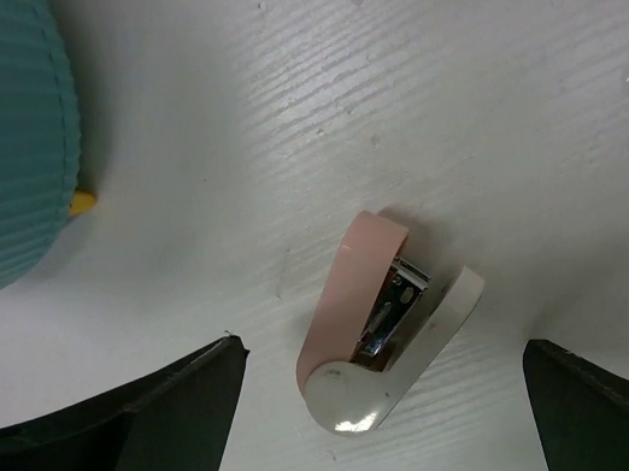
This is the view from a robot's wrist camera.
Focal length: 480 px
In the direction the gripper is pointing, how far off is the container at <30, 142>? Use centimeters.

3.2

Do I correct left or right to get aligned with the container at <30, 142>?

left

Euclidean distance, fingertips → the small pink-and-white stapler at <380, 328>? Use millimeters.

10

